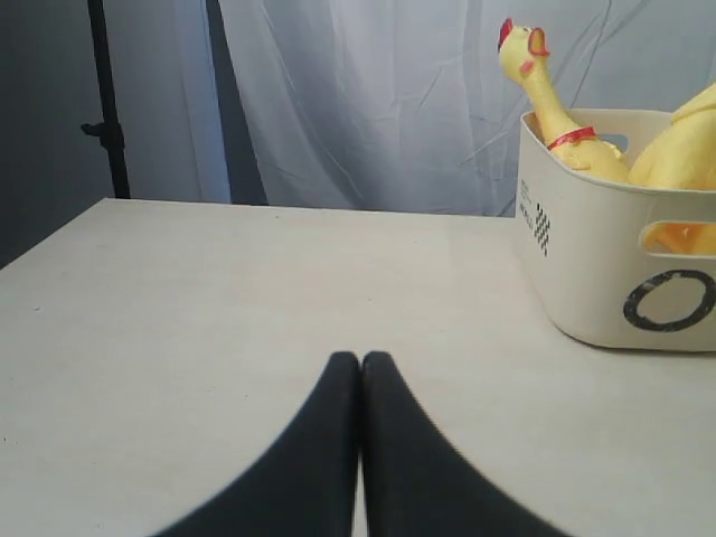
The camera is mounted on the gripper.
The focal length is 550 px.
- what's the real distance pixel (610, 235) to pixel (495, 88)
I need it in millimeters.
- About 416 millimeters.
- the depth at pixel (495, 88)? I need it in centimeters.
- About 76.0 centimeters.
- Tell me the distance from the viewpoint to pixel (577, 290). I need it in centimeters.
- About 43.6 centimeters.
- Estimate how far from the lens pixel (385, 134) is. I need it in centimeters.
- About 84.1 centimeters.
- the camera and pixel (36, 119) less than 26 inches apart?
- No.
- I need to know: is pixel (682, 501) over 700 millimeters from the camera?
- No.
